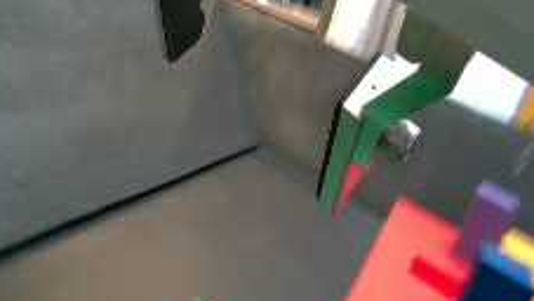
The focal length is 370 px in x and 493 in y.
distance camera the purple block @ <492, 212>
approx. 33.1 centimeters
